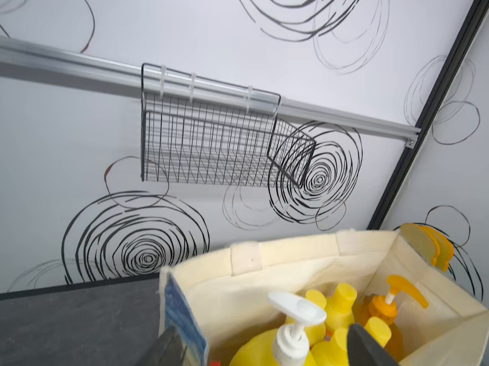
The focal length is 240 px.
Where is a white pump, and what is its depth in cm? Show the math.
Pixel: (290, 344)
Endpoints: (274, 355), (301, 297)
Size in the image = sqrt((301 - 274)^2 + (355 - 297)^2) = 64 px
Physical size: about 6.3 cm
Depth = focal length * physical size / size in the image = 240 * 6.3 / 64 = 23.6 cm
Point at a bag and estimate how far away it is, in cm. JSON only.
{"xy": [226, 281], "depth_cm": 26.8}
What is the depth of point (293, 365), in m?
0.23
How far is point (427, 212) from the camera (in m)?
0.75
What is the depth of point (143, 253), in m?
0.58
